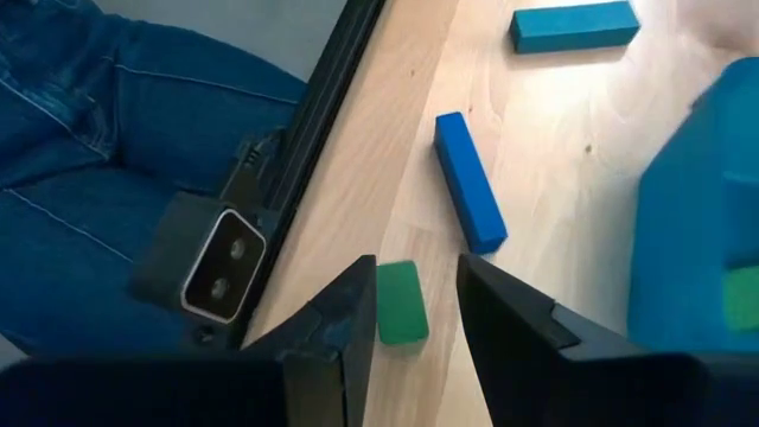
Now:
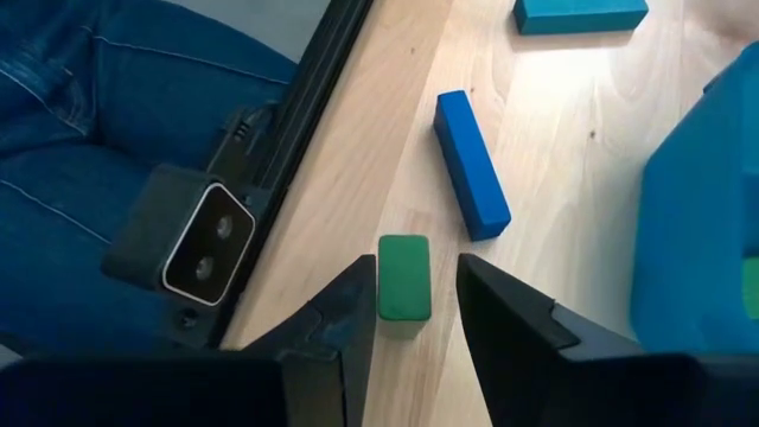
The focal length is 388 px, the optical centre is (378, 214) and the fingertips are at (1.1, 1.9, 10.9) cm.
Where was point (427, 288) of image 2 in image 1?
[423, 311]
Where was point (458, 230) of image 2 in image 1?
[458, 245]
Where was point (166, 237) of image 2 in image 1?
[184, 261]
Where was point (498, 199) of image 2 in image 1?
[495, 216]
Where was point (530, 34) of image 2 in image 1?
[526, 53]
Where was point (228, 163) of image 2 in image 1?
[239, 188]
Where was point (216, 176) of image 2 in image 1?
[229, 202]
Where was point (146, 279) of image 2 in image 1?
[167, 300]
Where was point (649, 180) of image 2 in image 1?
[644, 194]
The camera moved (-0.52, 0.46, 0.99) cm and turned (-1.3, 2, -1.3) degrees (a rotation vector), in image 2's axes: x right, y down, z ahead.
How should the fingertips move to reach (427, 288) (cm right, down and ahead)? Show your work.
In image 1: (423, 311)
Lens distortion: small
With the camera's turn undone = (423, 311) rotated by (1.3, -2, 1.3) degrees = (407, 302)
Shift in x = 407 - 427 = -20 px
Pixels from centre = 407 - 378 = 29 px
Depth = (focal length * move right - pixels from centre * move ahead) / shift = (388 * (-0.52) - 29 * 0.99) / (-20) = (-201.76 - 28.71) / (-20) = -230.47 / (-20) = 11.5 cm
Right of the camera = (x - centre x) * depth / focal length = (427 - 378) * 11.5 / 388 = 1.5 cm
Down from the camera = (y - centre y) * depth / focal length = (288 - 214) * 11.5 / 388 = 2.2 cm
From the fingertips = (right, down, depth) - fingertips = (1.5, 2.2, 11.5) - (1.1, 1.9, 10.9) = (0.4, 0.3, 0.6) cm
Between the fingers? maybe
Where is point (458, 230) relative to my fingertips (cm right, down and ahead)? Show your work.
In image 1: (458, 245)
Lens distortion: small
With the camera's turn undone = (458, 245) rotated by (1.3, -2, 1.3) degrees = (443, 238)
Shift in x = 443 - 458 = -15 px
Pixels from centre = 443 - 378 = 65 px
Depth = (focal length * move right - pixels from centre * move ahead) / shift = (388 * (-0.52) - 65 * 0.99) / (-15) = (-201.76 - 64.35) / (-15) = -266.11 / (-15) = 17.7 cm
Right of the camera = (x - centre x) * depth / focal length = (458 - 378) * 17.7 / 388 = 3.6 cm
Down from the camera = (y - centre y) * depth / focal length = (230 - 214) * 17.7 / 388 = 0.7 cm
From the fingertips = (right, down, depth) - fingertips = (3.6, 0.7, 17.7) - (1.1, 1.9, 10.9) = (2.5, -1.2, 6.8) cm
Between the fingers? no
